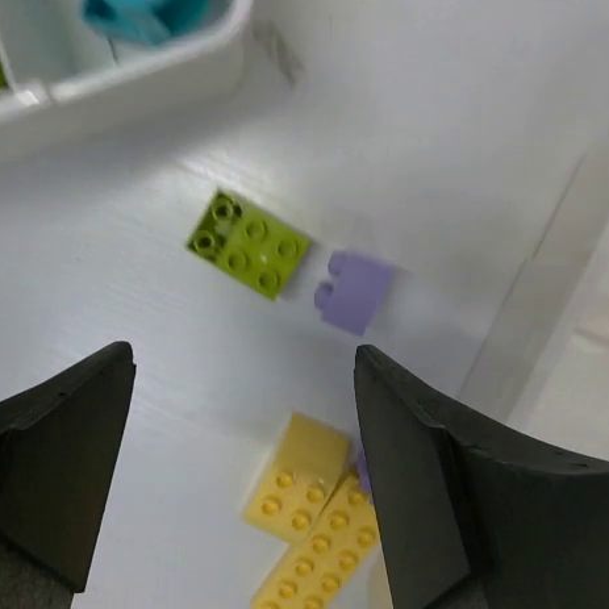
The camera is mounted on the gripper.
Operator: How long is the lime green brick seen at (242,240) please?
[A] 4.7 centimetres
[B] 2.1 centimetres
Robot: [A]
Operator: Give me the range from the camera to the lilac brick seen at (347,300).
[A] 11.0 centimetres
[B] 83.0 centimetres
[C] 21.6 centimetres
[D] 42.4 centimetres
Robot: [C]
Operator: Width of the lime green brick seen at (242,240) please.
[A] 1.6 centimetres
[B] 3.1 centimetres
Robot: [B]
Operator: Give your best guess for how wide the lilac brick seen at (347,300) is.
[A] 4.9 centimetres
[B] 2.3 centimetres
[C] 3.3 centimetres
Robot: [B]
